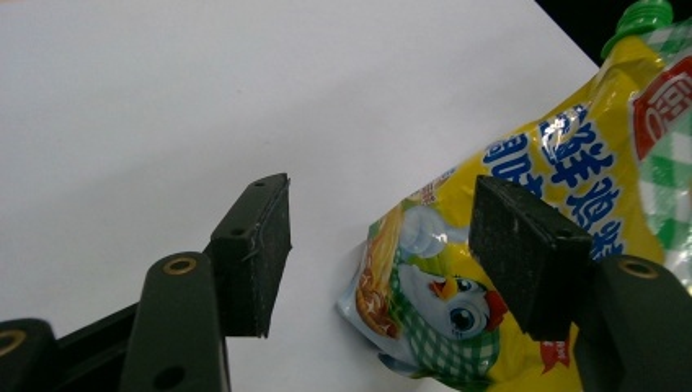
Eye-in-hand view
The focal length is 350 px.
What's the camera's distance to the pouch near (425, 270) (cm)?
16.3 centimeters

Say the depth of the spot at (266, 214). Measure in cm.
8.4 centimeters

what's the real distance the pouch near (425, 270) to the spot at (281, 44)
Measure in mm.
231 millimeters

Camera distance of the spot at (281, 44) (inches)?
11.8 inches

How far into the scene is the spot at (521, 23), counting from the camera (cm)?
48.1 centimeters

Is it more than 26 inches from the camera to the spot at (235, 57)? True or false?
False

